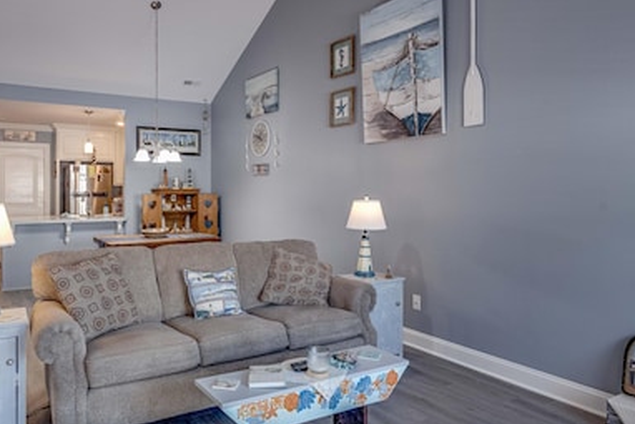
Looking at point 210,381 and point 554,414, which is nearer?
point 210,381

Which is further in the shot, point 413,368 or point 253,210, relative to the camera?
point 253,210

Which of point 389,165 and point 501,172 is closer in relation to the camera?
point 501,172

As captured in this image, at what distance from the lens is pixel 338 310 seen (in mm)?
3426

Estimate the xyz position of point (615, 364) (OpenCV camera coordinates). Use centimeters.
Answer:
(170, 88, 307)

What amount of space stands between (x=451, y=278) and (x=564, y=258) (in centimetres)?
88

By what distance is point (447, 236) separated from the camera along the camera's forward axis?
397 cm

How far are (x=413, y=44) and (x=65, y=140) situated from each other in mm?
6673

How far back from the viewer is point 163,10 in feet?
18.1

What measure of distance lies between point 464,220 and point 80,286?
2740mm

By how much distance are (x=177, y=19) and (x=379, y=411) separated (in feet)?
16.1

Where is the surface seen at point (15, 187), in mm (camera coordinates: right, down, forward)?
(-5524, -456, 8342)

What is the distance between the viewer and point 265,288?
11.6 feet

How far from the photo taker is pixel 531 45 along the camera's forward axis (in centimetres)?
336

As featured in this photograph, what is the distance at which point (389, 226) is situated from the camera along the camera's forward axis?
14.6 ft

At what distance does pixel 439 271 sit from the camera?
13.3ft

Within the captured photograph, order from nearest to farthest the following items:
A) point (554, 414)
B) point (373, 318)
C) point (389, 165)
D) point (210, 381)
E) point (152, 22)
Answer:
point (210, 381)
point (554, 414)
point (373, 318)
point (389, 165)
point (152, 22)

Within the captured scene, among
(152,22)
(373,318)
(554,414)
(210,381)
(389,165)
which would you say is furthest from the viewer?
(152,22)

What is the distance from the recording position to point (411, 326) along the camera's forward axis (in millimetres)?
4291

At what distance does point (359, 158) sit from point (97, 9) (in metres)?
3.43

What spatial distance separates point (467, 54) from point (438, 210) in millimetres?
1209

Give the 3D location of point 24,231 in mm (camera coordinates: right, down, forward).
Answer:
(-3866, 262, 6036)

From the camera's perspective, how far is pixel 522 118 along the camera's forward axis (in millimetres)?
3438
